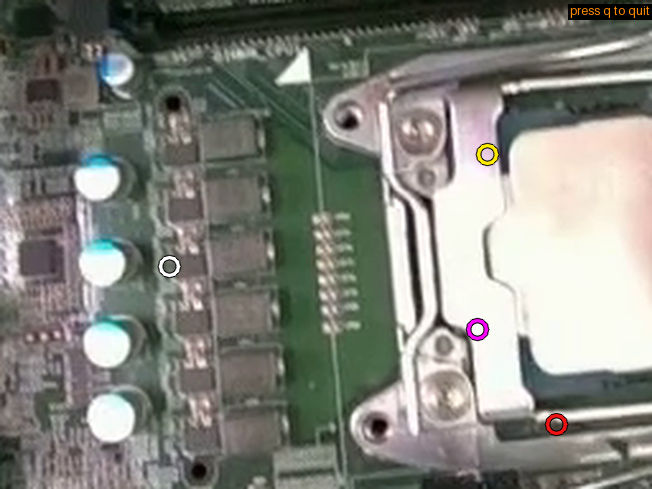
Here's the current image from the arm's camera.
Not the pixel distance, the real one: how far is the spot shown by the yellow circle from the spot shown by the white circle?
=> About 2.4 inches.
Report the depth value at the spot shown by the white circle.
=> About 7.4 inches.
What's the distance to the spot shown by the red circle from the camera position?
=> About 7.1 inches.
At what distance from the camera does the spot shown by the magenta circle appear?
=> About 7.0 inches.
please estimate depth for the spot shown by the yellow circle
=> About 7.0 inches.
